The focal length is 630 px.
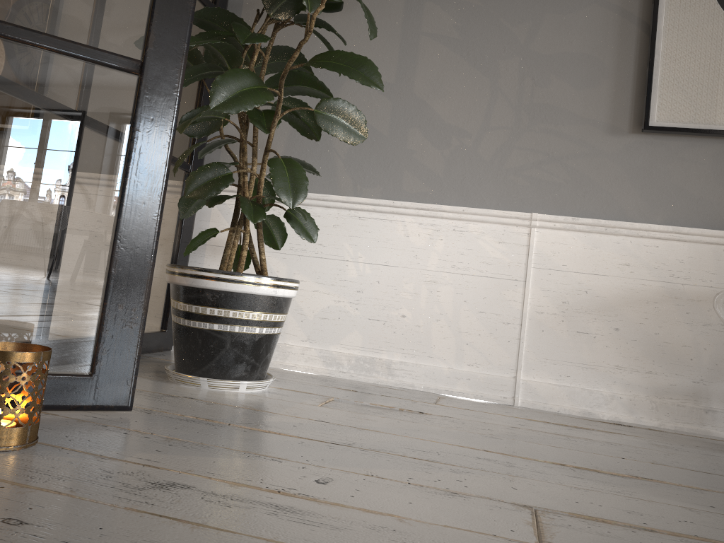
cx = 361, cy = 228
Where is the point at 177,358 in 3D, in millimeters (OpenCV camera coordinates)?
(-475, 332, 1607)

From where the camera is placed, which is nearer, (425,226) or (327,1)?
(327,1)

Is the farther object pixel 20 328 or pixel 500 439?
pixel 500 439

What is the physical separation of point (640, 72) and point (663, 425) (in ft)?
3.54

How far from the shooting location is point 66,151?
3.73 ft

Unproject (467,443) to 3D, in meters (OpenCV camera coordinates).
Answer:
(0.22, 0.45, 1.30)

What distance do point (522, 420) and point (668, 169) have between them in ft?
2.96

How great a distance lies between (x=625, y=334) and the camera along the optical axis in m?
1.90

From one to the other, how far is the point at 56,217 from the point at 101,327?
0.71ft

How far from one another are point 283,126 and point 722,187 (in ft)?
4.69

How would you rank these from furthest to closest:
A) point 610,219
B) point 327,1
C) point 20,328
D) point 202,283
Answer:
point 610,219 → point 327,1 → point 202,283 → point 20,328

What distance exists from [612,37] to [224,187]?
133cm

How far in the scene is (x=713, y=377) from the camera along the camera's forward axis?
1831 mm

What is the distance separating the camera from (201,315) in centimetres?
155

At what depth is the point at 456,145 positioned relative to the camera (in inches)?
81.8

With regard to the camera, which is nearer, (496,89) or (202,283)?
(202,283)

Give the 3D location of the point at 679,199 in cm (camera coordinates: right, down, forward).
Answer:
(97, -9, 191)

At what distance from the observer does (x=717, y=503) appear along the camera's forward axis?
1088 millimetres

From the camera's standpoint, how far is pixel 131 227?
1182 millimetres

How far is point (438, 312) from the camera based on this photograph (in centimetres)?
202

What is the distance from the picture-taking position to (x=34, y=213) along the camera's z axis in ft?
3.63

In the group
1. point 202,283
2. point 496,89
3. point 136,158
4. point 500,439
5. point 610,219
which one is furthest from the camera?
point 496,89

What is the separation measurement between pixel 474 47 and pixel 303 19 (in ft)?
2.15
